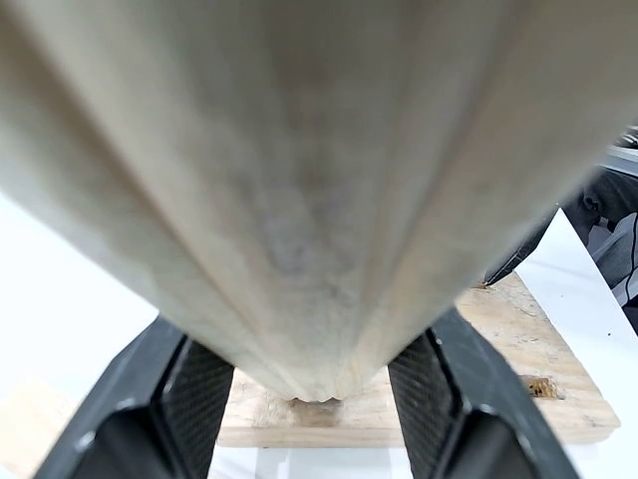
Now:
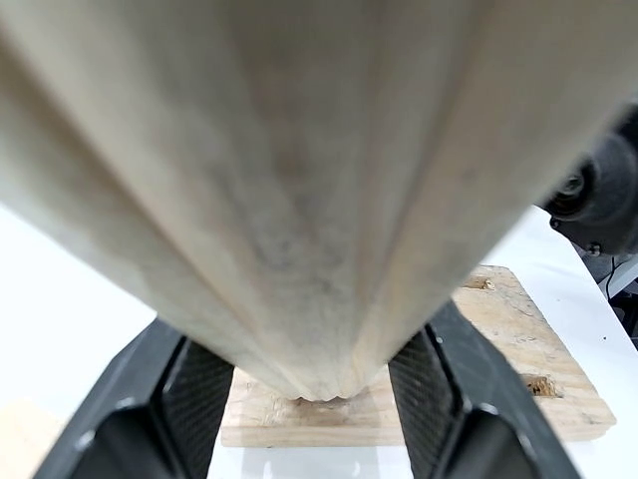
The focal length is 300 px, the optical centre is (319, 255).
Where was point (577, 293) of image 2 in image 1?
[585, 292]
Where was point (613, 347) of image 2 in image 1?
[618, 345]
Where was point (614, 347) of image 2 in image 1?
[619, 345]
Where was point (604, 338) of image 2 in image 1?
[609, 335]
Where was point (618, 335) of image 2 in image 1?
[625, 333]
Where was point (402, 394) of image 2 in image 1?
on the gripper
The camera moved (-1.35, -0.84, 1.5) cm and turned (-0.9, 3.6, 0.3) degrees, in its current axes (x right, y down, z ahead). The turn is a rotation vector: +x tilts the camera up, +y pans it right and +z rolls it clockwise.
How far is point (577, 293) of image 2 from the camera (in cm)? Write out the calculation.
Same point in image 1: (585, 292)
Lens distortion: small
With the camera's turn undone = (585, 292) rotated by (0.9, -3.6, -0.3) degrees = (553, 284)
Disparity in x = 553 - 577 = -24 px
Pixels from centre = 553 - 319 = 234 px
Depth = (focal length * move right - pixels from centre * move ahead) / disparity = (300 * (-1.35) - 234 * 1.5) / (-24) = (-405 - 351) / (-24) = -756 / (-24) = 31.5 cm
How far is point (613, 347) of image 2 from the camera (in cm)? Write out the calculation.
Same point in image 1: (618, 345)
Lens distortion: small
With the camera's turn undone = (618, 345) rotated by (0.9, -3.6, -0.3) degrees = (582, 333)
Disparity in x = 582 - 613 = -31 px
Pixels from centre = 582 - 319 = 263 px
Depth = (focal length * move right - pixels from centre * move ahead) / disparity = (300 * (-1.35) - 263 * 1.5) / (-31) = (-405 - 394.5) / (-31) = -799.5 / (-31) = 25.8 cm
